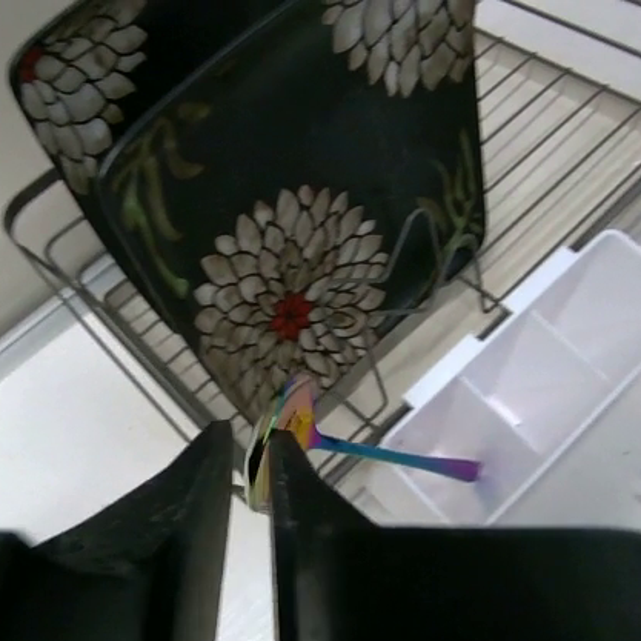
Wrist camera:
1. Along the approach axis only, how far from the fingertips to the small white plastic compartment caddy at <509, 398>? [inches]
About 2.9in
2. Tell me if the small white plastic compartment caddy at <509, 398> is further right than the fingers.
Yes
